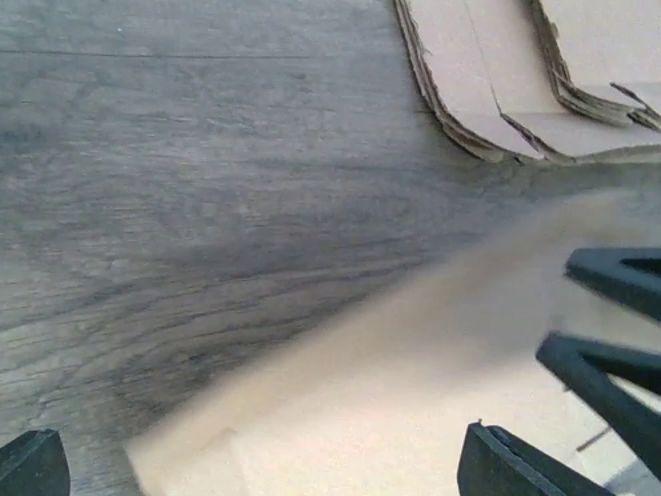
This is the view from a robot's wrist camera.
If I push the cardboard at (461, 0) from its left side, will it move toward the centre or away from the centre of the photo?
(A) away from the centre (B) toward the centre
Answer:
A
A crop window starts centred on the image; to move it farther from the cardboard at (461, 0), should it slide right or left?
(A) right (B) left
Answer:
B
